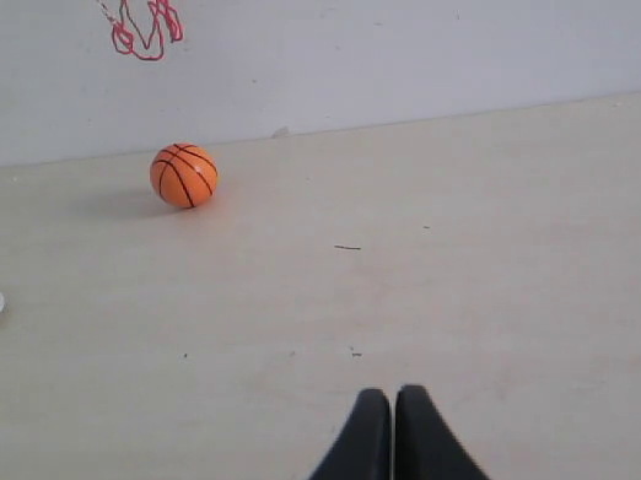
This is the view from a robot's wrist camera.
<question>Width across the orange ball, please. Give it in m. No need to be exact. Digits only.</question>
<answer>0.06</answer>
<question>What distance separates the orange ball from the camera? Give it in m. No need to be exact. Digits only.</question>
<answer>0.54</answer>
